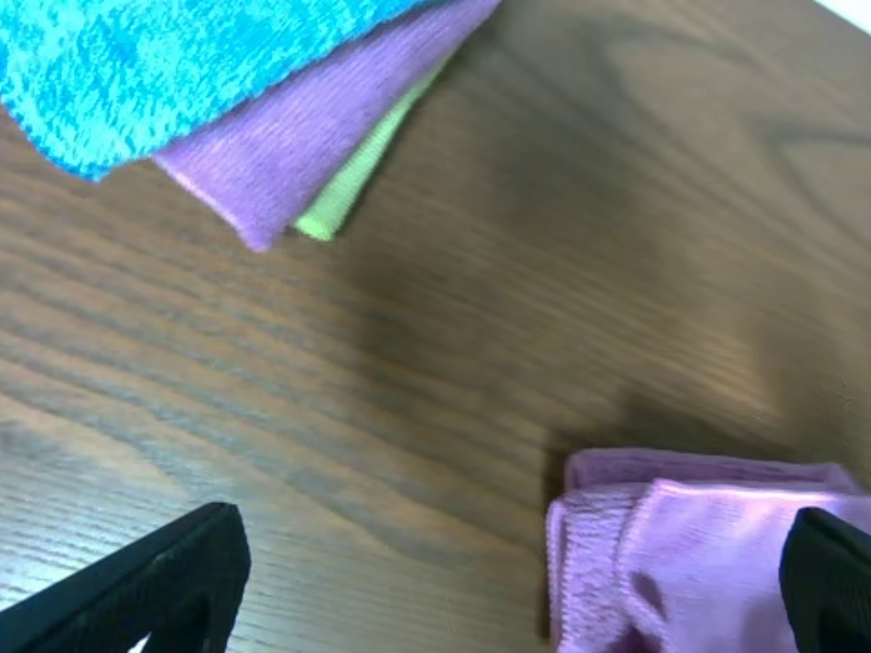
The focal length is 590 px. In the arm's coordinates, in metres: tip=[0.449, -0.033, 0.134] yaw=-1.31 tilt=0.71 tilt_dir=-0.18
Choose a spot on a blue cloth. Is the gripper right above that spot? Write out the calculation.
Blue cloth: pixel (115, 73)
Going straight down, the gripper lands at: (378, 475)
Gap right in the image ≈ -0.082 m
Gap up in the image ≈ 0.107 m
Image right, in the arm's axes = (cos(yaw), sin(yaw)) = (cos(-1.31), sin(-1.31)) = (0.258, -0.966)
Image up, in the arm's axes = (-sin(yaw), cos(yaw)) = (0.966, 0.258)
Move = gap right × image right + gap up × image up = -0.082 × (0.258, -0.966) + 0.107 × (0.966, 0.258) = (0.082, 0.107) m
Goal = tip + move = (0.449, -0.033) + (0.082, 0.107) = (0.531, 0.074) m
Length of the move = √(0.082² + 0.107²) = 0.135 m
Lined up (within 0.02 m)? 0.135 ≥ 0.02, so no
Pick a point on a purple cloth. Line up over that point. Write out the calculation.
Purple cloth: pixel (256, 162)
Going straight down, the gripper lands at: (378, 475)
Gap right in the image ≈ -0.049 m
Gap up in the image ≈ 0.100 m
Image right, in the arm's axes = (cos(yaw), sin(yaw)) = (cos(-1.31), sin(-1.31)) = (0.258, -0.966)
Image up, in the arm's axes = (-sin(yaw), cos(yaw)) = (0.966, 0.258)
Move = gap right × image right + gap up × image up = -0.049 × (0.258, -0.966) + 0.100 × (0.966, 0.258) = (0.084, 0.073) m
Goal = tip + move = (0.449, -0.033) + (0.084, 0.073) = (0.533, 0.040) m
Length of the move = √(0.084² + 0.073²) = 0.111 m
Lined up before moving (within 0.02 m)? 0.111 ≥ 0.02, so no
